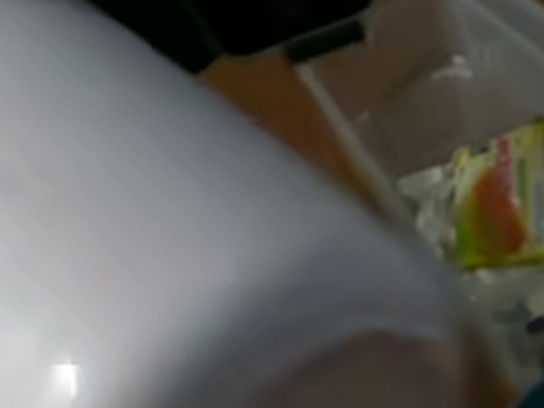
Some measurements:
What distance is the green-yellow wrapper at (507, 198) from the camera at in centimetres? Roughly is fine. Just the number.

44

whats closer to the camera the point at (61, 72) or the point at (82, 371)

point at (82, 371)

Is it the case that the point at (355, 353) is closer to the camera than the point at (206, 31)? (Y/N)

Y

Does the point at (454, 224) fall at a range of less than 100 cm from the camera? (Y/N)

Y

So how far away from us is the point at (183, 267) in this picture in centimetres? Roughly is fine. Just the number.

8

